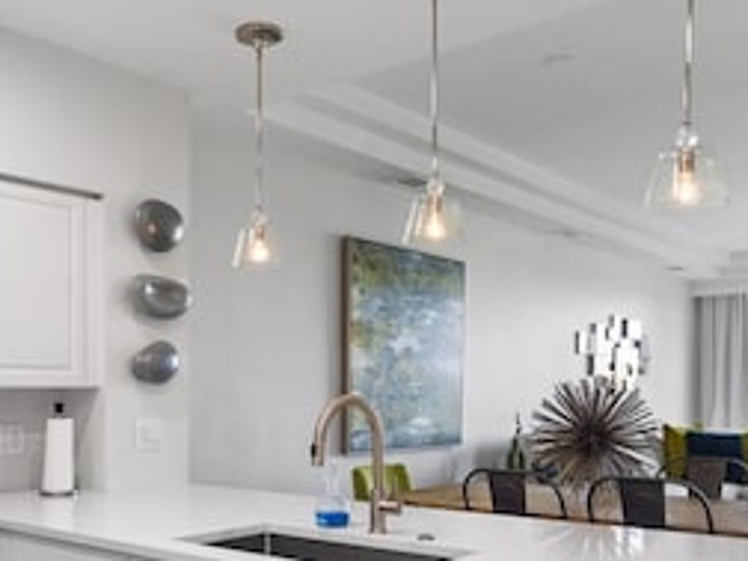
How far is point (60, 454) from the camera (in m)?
3.33
